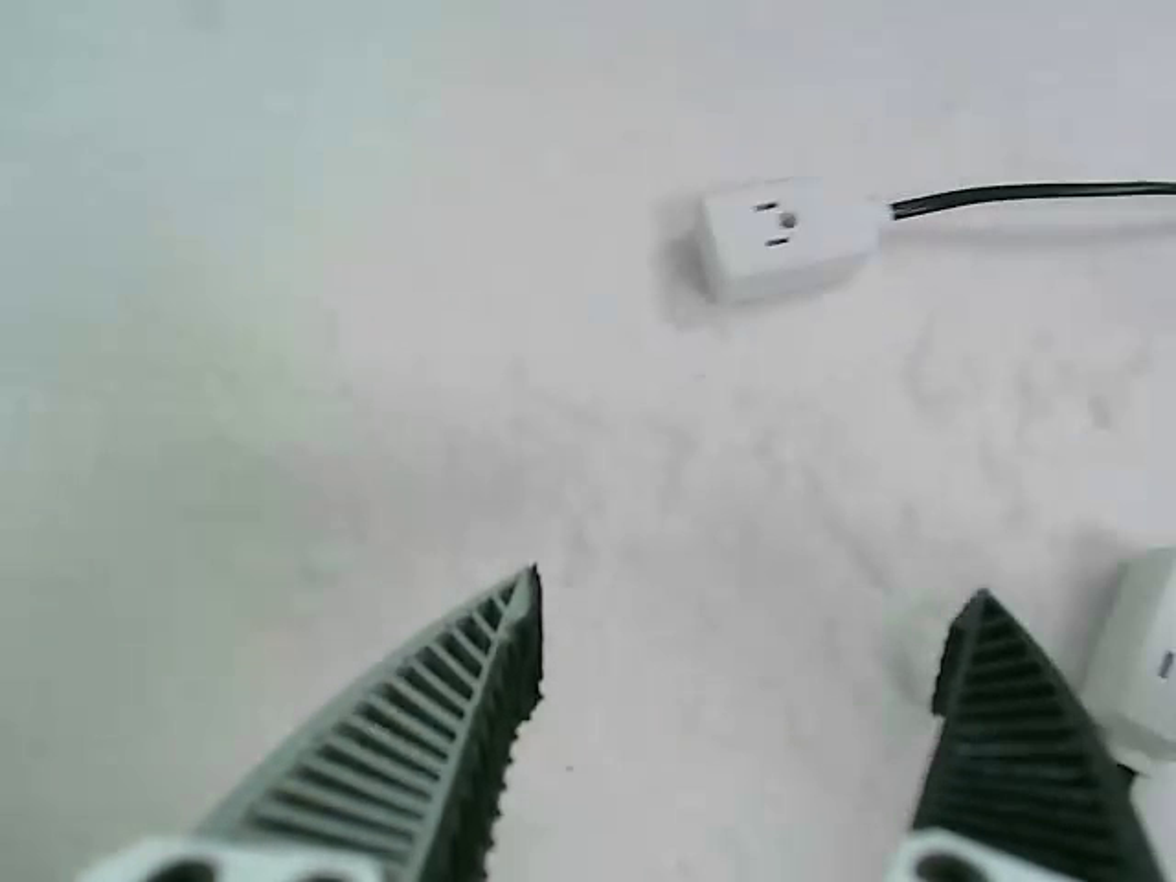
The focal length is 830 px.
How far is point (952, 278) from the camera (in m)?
0.257
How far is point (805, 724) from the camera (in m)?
0.225
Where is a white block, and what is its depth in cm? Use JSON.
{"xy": [1149, 651], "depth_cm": 22.5}
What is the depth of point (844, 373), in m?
0.250
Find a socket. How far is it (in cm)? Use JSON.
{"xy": [781, 241], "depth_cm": 24.3}
